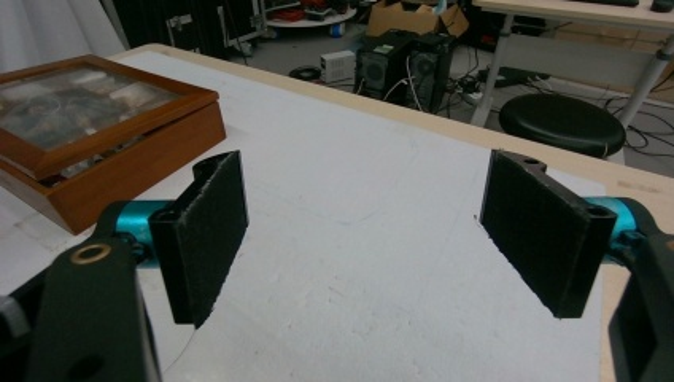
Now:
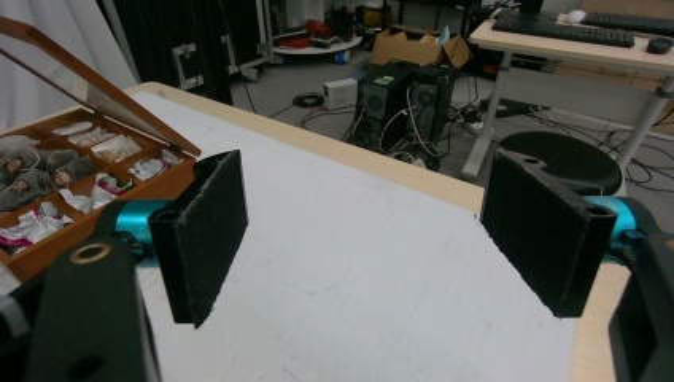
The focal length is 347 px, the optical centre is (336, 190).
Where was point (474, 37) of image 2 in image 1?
[476, 0]
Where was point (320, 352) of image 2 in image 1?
[362, 273]
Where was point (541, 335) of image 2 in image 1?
hidden
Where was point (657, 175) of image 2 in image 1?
[654, 141]
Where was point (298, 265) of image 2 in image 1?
[330, 200]
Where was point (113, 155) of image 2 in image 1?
[133, 101]
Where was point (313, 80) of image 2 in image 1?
[309, 54]
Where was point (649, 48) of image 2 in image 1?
[654, 7]
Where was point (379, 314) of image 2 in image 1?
[415, 240]
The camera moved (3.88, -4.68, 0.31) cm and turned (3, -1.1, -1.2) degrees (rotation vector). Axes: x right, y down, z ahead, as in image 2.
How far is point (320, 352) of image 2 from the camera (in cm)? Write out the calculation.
Same point in image 1: (362, 273)
Lens distortion: small
Without the rotation = (362, 273) rotated by (-3, 1.1, 1.2) degrees = (367, 293)
Disparity in y = 293 - 352 = -59 px
Pixels from centre = 293 - 190 = 103 px
Depth = (focal length × move down - pixels from centre × move ahead) / disparity = (347 × (-4.68) - 103 × 0.31) / (-59) = (-1623.96 - 31.93) / (-59) = -1655.89 / (-59) = 28.1 cm
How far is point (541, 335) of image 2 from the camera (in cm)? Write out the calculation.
Same point in image 1: hidden, so can't triangulate
Depth by eye ≈ 29.1 cm
